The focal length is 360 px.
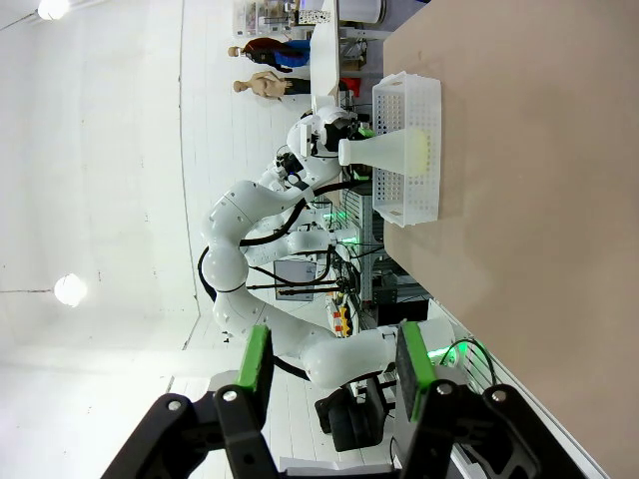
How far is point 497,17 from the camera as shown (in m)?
0.39

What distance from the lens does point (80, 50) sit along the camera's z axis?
336.0 centimetres

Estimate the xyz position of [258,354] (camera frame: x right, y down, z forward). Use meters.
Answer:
(-0.024, 0.042, 0.135)

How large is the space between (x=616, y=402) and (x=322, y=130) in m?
0.74

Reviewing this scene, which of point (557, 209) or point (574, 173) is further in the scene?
point (557, 209)

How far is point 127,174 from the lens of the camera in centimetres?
388.4

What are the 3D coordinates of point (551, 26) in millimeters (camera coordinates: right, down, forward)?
(261, -248, 297)

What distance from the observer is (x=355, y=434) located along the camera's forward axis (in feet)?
7.72

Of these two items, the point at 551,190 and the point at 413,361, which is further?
the point at 551,190

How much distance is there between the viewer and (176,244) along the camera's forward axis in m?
4.21

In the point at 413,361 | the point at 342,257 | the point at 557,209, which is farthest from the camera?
the point at 342,257

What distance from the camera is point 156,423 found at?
9.7 centimetres

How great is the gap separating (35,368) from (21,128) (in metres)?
2.94

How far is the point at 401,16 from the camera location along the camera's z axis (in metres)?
2.50

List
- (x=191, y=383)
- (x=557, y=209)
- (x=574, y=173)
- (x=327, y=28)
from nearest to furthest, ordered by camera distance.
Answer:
(x=574, y=173) → (x=557, y=209) → (x=327, y=28) → (x=191, y=383)

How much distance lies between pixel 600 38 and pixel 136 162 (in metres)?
4.50

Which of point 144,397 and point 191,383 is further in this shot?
point 191,383

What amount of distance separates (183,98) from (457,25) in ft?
13.65

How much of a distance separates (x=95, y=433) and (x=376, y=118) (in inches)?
118.19

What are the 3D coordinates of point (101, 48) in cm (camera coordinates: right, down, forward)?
(-273.4, -245.2, 344.5)

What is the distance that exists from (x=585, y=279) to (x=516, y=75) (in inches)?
10.51

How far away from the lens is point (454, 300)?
2.006 ft

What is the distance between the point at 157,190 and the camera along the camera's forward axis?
4.04 m
